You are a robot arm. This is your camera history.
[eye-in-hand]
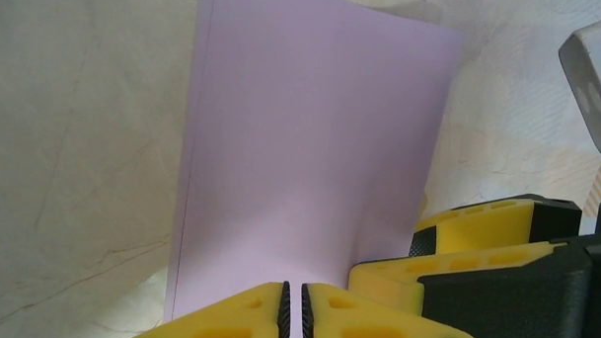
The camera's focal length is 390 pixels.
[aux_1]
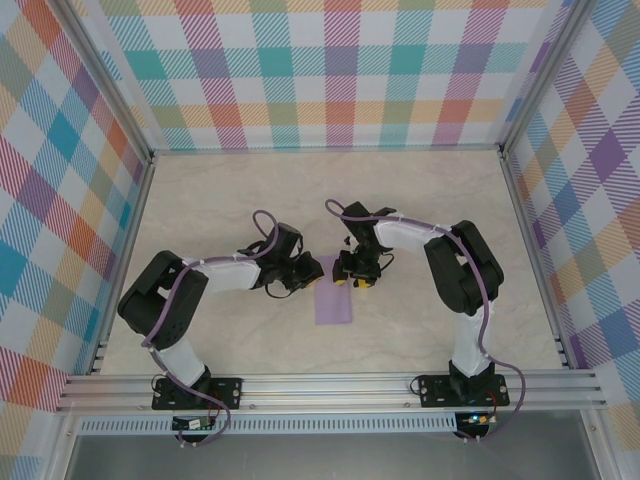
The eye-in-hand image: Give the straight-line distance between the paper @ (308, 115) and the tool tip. Roughly 5.0 cm.
